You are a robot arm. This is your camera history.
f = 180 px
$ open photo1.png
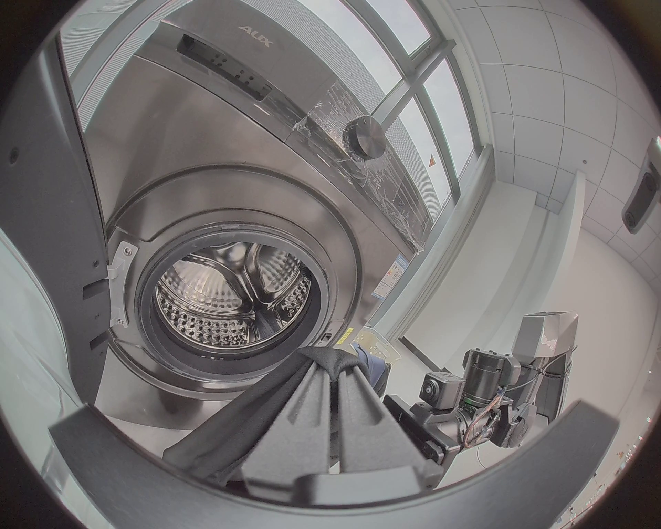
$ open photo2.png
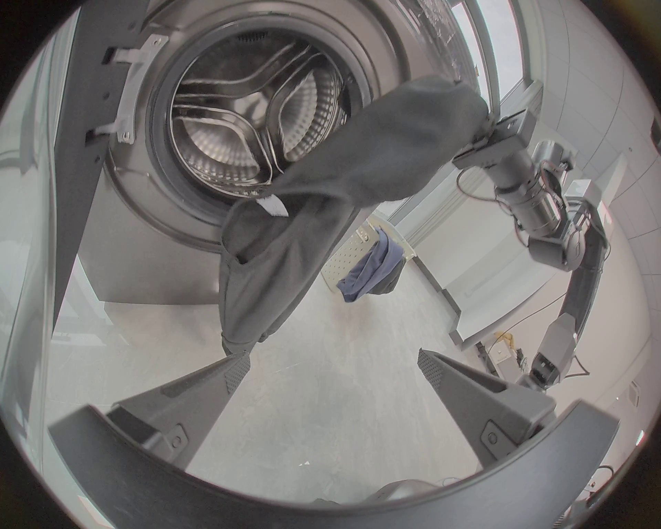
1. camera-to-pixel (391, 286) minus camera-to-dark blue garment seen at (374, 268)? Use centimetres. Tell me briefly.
Around 22.6 cm deeper.
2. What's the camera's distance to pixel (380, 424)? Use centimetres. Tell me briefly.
48.7 cm from the camera.
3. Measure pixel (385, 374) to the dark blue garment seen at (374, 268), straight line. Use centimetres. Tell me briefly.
Around 46.8 cm, point to point.
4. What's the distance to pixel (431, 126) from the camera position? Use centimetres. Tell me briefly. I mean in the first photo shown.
Maybe 118.7 cm.
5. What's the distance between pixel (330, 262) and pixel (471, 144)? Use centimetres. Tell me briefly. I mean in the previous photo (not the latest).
The distance is about 275.2 cm.
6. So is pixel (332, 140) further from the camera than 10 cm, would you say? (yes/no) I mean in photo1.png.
yes
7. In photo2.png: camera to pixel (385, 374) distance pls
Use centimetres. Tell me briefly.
Approximately 67.5 cm.
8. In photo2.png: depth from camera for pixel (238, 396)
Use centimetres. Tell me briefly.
The depth is 33.6 cm.
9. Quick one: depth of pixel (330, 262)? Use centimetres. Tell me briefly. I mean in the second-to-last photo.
Close to 29.7 cm.
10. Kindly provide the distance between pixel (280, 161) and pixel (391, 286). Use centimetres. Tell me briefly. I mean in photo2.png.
Somewhere around 72.3 cm.
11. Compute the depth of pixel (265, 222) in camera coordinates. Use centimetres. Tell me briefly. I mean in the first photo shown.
Depth: 21.3 cm.
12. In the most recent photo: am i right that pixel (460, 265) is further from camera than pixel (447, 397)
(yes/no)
yes
